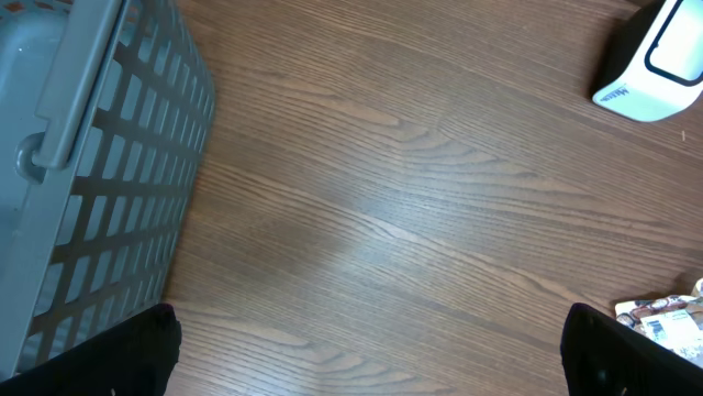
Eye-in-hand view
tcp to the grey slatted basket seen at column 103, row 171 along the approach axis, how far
The grey slatted basket seen at column 103, row 171: 113 mm.

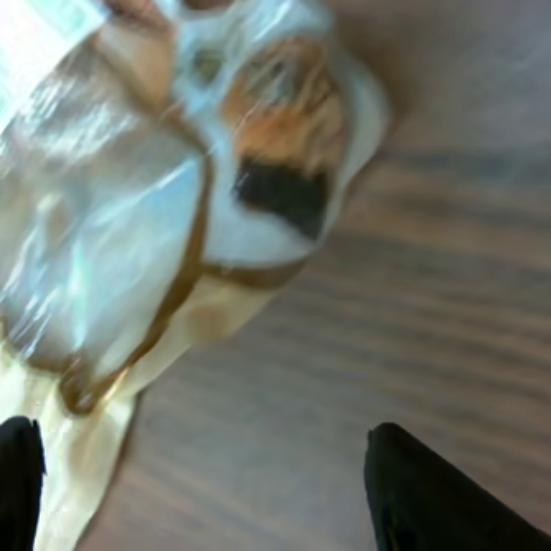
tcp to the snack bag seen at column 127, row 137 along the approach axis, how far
The snack bag seen at column 127, row 137: 52 mm.

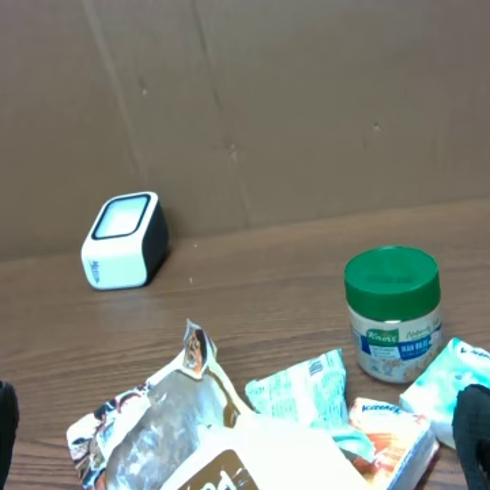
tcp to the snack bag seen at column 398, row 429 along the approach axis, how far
The snack bag seen at column 398, row 429: 122 mm.

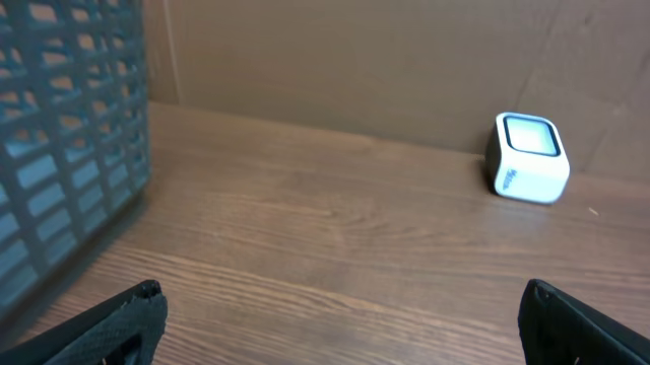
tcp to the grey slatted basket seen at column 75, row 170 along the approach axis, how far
The grey slatted basket seen at column 75, row 170: 154 mm.

